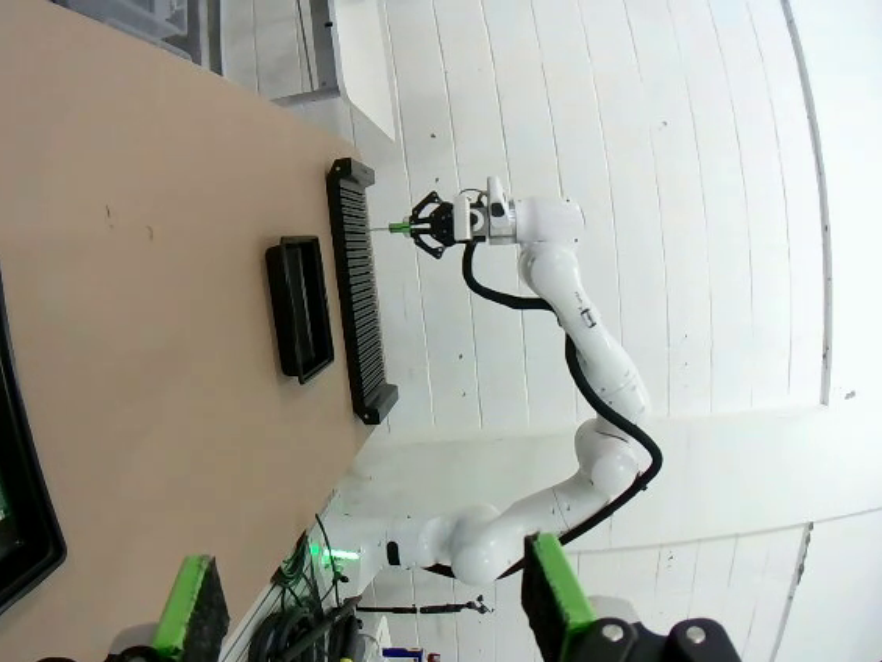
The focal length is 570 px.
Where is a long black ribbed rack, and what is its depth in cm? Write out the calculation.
Location: (350, 178)
Edges: (348, 158), (376, 423)
Size in the image = sqrt((376 - 348)**2 + (423 - 158)**2) = 266 px
Physical size ~ 48.0 cm
Depth = focal length * physical size / size in the image = 570 * 48.0 / 266 = 102.9 cm
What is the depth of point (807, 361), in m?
1.79
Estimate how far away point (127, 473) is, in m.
0.41
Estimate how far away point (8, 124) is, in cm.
28.3
